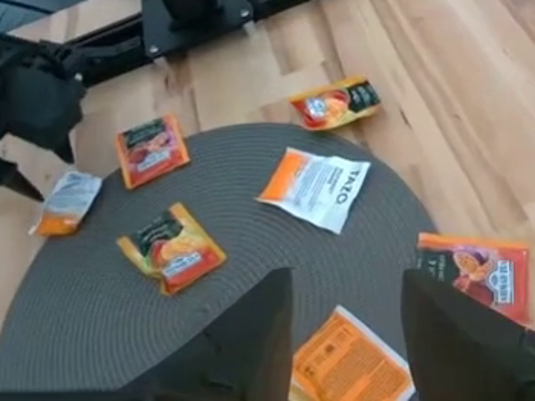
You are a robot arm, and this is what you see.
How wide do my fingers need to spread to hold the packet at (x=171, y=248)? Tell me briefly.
Best guess: 58 millimetres.
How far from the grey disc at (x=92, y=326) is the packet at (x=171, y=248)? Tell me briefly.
Just about 88 millimetres.
